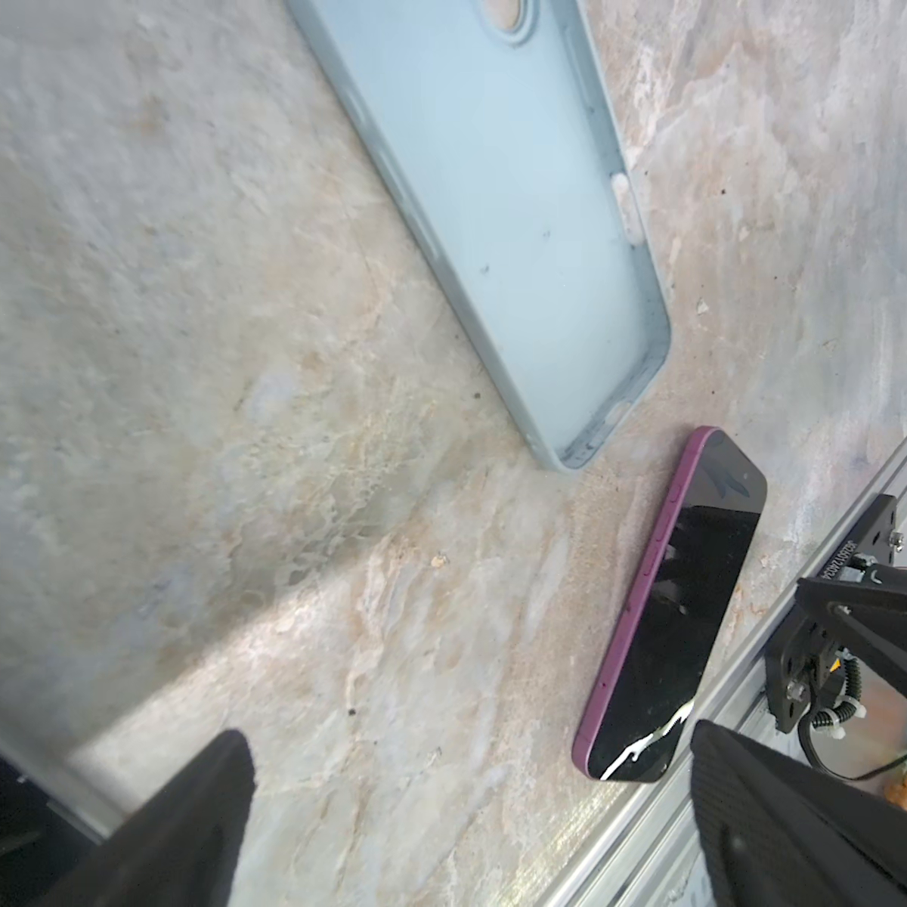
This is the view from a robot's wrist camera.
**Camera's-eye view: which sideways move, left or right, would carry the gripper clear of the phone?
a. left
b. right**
a. left

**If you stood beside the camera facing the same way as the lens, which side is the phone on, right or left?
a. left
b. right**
b. right

